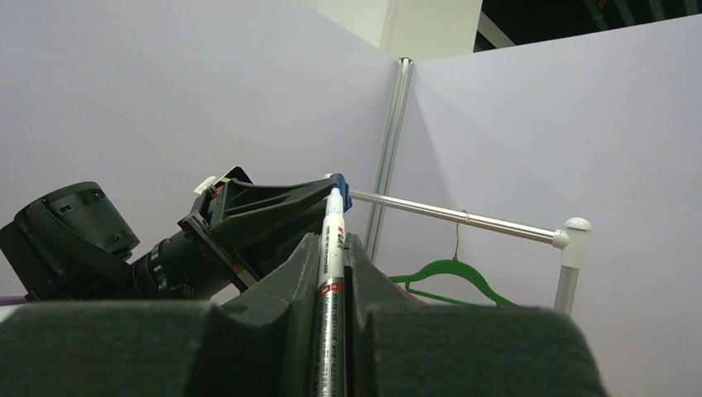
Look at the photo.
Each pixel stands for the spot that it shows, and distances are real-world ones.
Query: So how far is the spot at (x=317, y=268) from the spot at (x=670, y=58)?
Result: Measured in 3D, the distance from the spot at (x=317, y=268) to the spot at (x=670, y=58) is 74.4 cm.
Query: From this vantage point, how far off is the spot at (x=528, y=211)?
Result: In camera coordinates, the spot at (x=528, y=211) has a depth of 71.0 cm.
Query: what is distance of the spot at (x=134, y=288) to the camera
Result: The spot at (x=134, y=288) lies at roughly 25.4 cm from the camera.
